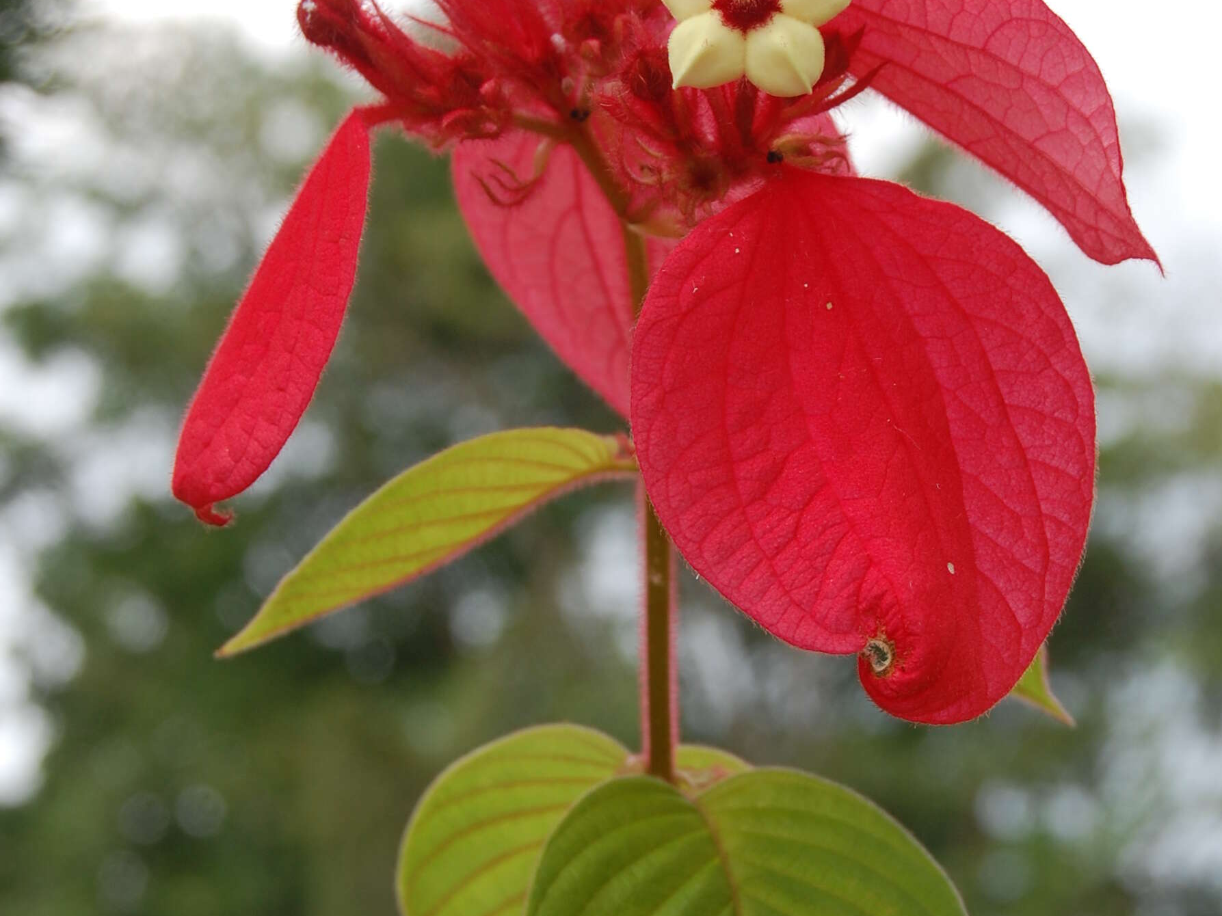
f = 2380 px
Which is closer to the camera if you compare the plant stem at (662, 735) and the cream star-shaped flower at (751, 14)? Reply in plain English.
That would be the cream star-shaped flower.
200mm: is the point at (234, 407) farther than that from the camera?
yes
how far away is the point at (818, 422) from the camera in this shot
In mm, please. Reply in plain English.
283mm or so.
